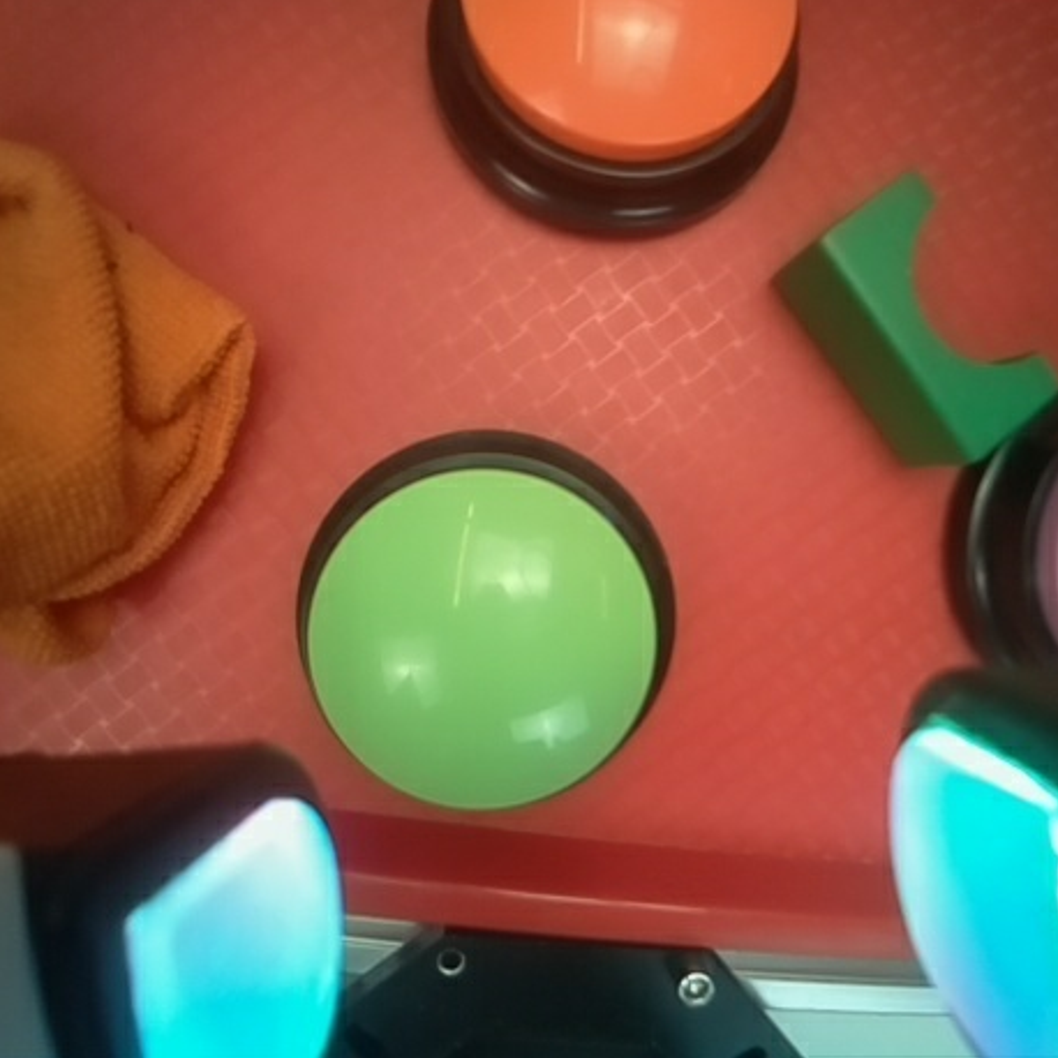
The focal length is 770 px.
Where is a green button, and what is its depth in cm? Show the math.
Pixel: (479, 645)
Opposite edges: (360, 760), (604, 517)
Span in the image = √((604 - 360)² + (760 - 517)²) = 344 px
True span ≈ 6.8 cm
Distance = focal length · true span / span in the image = 770 · 6.8 / 344 = 15.2 cm
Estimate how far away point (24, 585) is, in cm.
12.8
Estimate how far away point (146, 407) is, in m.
0.15
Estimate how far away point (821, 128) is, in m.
0.19
